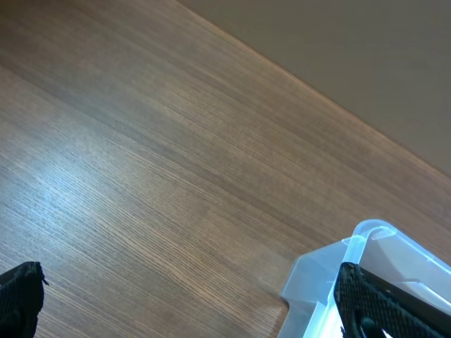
The z-distance from the camera to the container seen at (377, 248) is 12 inches.
The horizontal offset in the image from the tool tip to the container is 7 inches to the right.
